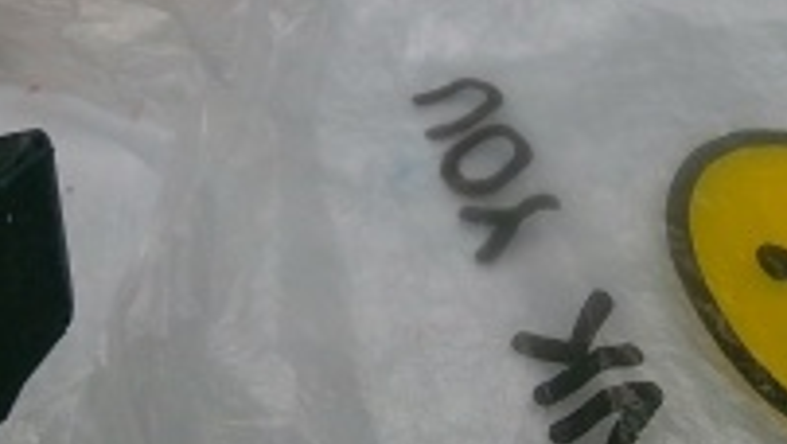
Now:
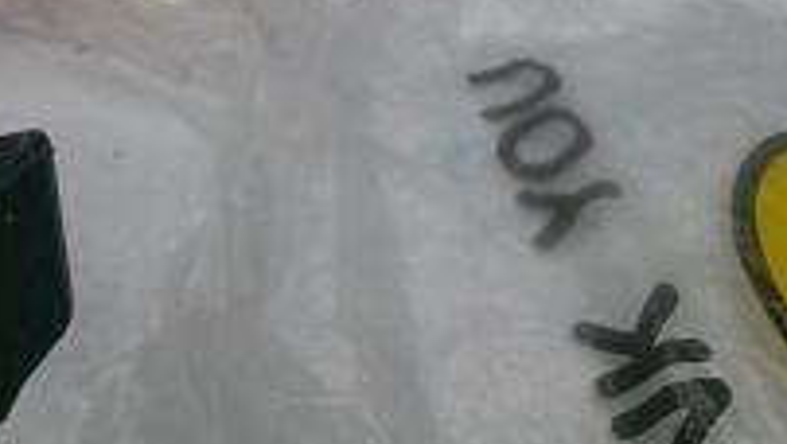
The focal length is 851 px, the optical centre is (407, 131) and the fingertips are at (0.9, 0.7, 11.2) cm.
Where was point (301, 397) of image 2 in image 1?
[242, 420]
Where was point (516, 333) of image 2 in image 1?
[456, 346]
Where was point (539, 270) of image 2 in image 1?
[480, 284]
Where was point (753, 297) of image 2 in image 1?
[686, 301]
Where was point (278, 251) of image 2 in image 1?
[222, 277]
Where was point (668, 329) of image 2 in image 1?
[601, 335]
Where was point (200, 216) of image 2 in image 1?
[145, 246]
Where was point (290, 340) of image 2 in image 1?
[232, 364]
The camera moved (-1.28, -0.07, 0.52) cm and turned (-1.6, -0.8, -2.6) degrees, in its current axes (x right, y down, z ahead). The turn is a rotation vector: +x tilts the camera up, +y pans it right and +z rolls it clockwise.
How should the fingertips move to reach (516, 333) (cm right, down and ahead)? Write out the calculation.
Match in image 1: (456, 346)
Lens distortion: small
Without the rotation = (456, 346) rotated by (1.6, 0.8, 2.6) degrees = (458, 323)
Shift in x = 458 − 516 = -58 px
Pixels from centre = 458 − 407 = 51 px
Depth = (focal length × move right − pixels from centre × move ahead) ÷ shift = (851 × (-1.28) − 51 × 0.52) ÷ (-58) = (-1089.28 − 26.52) ÷ (-58) = -1115.8 ÷ (-58) = 19.2 cm
Right of the camera = (x − centre x) × depth ÷ focal length = (516 − 407) × 19.2 ÷ 851 = 2.5 cm
Down from the camera = (y − centre y) × depth ÷ focal length = (333 − 131) × 19.2 ÷ 851 = 4.6 cm
Offset = (right, down, depth) − fingertips = (2.5, 4.6, 19.2) − (0.9, 0.7, 11.2) = (1.6, 3.9, 8.0) cm
Between the fingers? no
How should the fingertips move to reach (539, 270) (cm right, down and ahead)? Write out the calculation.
Match in image 1: (480, 284)
Lens distortion: small
Without the rotation = (480, 284) rotated by (1.6, 0.8, 2.6) degrees = (485, 263)
Shift in x = 485 − 539 = -54 px
Pixels from centre = 485 − 407 = 78 px
Depth = (focal length × move right − pixels from centre × move ahead) ÷ shift = (851 × (-1.28) − 78 × 0.52) ÷ (-54) = (-1089.28 − 40.56) ÷ (-54) = -1129.84 ÷ (-54) = 20.9 cm
Right of the camera = (x − centre x) × depth ÷ focal length = (539 − 407) × 20.9 ÷ 851 = 3.2 cm
Down from the camera = (y − centre y) × depth ÷ focal length = (270 − 131) × 20.9 ÷ 851 = 3.4 cm
Offset = (right, down, depth) − fingertips = (3.2, 3.4, 20.9) − (0.9, 0.7, 11.2) = (2.3, 2.7, 9.7) cm
Between the fingers? no
